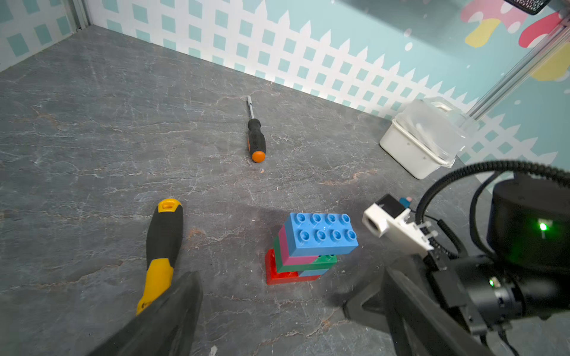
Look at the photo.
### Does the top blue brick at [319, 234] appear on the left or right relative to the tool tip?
Right, judging by the image.

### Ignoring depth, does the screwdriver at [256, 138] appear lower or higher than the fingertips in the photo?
The screwdriver at [256, 138] is higher in the photo.

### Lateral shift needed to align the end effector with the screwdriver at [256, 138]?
I'd say 5.3 centimetres to the left.

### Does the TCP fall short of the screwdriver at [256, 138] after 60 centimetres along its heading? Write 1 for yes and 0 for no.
0

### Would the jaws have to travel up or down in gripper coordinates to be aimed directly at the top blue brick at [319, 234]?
The gripper should go down.

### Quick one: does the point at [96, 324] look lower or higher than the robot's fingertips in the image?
The point at [96, 324] is lower in the image.

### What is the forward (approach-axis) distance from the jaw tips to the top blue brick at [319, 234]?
Approximately 7.6 centimetres.

